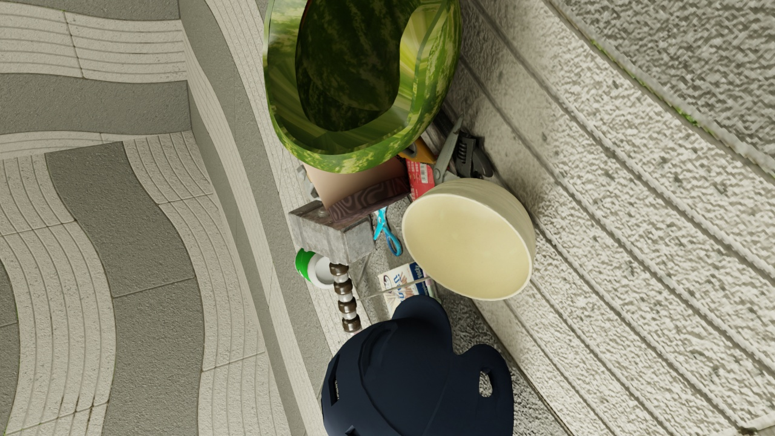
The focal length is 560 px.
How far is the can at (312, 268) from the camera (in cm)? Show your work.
Edges: (294, 261), (333, 278)
Actual size: about 9.5 cm
Apparent size = sqrt((333 - 294)^2 + (278 - 261)^2) = 43 px
Distance = focal length * actual size / apparent size = 560 * 9.5 / 43 = 123.7 cm
